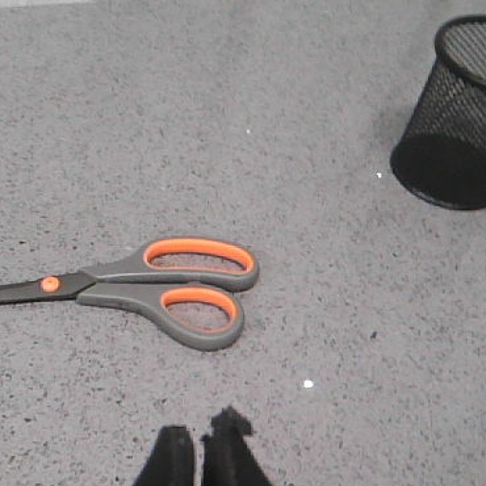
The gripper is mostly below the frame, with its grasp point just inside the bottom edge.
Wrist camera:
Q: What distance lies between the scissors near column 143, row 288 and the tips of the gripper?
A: 252 mm
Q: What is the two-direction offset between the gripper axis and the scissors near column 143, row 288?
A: 29 mm to the left, then 56 mm down
